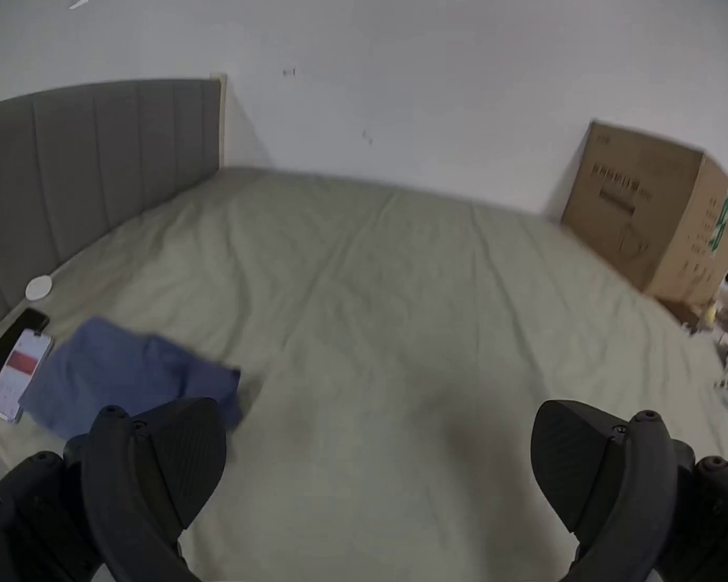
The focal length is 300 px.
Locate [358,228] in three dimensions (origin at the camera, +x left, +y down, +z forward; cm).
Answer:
(1.4, -15.1, 70.7)

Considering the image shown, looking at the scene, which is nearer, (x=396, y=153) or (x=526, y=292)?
(x=526, y=292)

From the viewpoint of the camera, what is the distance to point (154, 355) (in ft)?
0.98

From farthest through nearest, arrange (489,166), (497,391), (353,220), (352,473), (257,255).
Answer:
(489,166), (353,220), (257,255), (497,391), (352,473)

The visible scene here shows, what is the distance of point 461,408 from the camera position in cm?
32.8

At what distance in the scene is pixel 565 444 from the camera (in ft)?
0.23

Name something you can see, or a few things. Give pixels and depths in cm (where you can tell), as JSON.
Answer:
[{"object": "headboard", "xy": [36, 194]}, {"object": "shirt", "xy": [130, 376], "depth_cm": 27.0}]

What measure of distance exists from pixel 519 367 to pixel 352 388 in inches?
9.53

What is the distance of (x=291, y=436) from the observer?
0.28 meters

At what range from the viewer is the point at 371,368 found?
36.7cm

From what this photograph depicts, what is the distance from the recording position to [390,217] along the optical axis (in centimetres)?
79.3

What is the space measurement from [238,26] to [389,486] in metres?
1.37

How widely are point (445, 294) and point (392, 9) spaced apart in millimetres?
1013

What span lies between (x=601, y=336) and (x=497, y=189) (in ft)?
2.71

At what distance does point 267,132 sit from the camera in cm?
102.0

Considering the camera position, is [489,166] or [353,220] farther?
[489,166]

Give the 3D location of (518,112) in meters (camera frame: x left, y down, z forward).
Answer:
(-0.598, -0.683, 0.912)

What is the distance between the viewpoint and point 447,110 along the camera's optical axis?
942 millimetres
